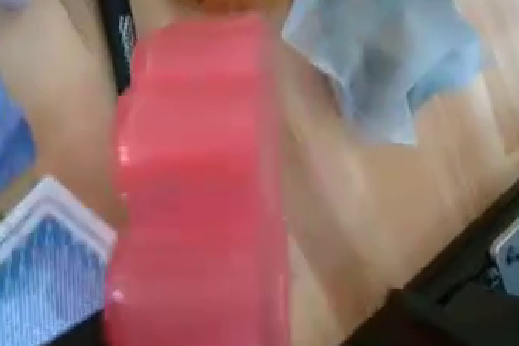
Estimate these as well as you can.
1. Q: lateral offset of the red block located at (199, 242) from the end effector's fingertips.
Close to 1.4 cm to the left.
